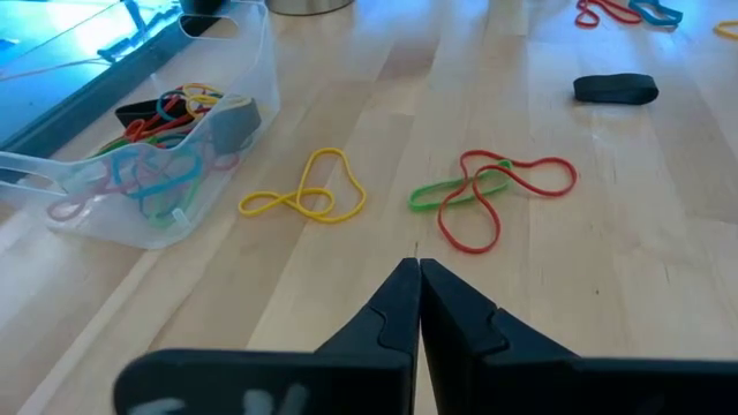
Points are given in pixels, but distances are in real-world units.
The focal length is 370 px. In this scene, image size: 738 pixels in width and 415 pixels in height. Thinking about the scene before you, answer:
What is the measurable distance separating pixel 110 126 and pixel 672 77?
0.510 metres

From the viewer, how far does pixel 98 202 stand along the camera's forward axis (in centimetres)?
20.5

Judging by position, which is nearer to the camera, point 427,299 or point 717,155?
point 427,299

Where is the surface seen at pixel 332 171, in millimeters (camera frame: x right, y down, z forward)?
(-29, -30, 275)

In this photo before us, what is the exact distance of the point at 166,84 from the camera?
0.371 metres

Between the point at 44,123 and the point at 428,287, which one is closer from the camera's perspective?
the point at 428,287

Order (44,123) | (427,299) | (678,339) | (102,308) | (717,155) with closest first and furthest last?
(427,299) < (678,339) < (102,308) < (717,155) < (44,123)

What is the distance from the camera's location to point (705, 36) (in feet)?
1.262

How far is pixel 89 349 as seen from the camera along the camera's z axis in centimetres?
19.2

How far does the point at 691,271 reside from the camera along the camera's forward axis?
20.7 cm

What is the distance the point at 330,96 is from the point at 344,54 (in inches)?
3.24

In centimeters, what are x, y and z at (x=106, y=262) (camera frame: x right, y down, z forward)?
(-16.5, 3.1, 22.9)

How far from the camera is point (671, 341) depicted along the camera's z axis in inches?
7.17

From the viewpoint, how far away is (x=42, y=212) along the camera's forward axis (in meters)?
0.242

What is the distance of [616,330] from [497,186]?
111mm

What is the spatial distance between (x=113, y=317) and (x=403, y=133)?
0.229 meters

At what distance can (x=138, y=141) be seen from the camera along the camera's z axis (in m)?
0.292

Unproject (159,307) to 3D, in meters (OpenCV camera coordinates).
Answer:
(-0.118, 0.053, 0.207)

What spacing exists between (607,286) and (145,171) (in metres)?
0.259

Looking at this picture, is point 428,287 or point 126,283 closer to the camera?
point 428,287

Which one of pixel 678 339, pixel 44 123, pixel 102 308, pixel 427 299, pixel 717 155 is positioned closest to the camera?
pixel 427 299

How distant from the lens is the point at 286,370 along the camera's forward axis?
0.115ft

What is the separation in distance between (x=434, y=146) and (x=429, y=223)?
7.6cm
